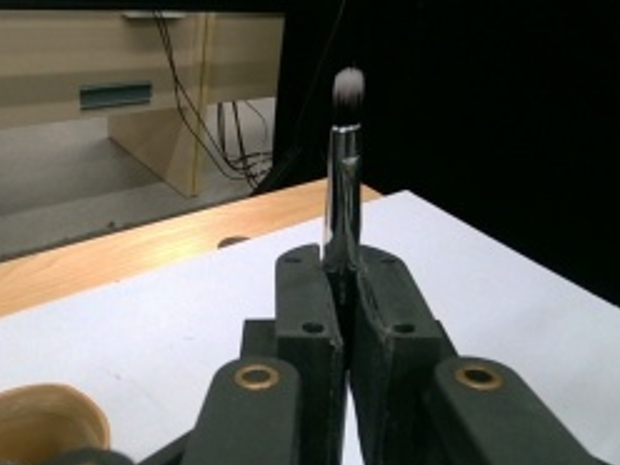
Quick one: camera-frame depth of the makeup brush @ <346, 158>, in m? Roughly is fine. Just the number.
0.09
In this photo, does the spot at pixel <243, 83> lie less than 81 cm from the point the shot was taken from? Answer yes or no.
No.
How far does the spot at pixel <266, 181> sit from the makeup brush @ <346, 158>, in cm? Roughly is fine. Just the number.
158
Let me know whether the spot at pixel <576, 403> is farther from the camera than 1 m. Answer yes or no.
No.
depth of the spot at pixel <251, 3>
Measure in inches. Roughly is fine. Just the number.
48
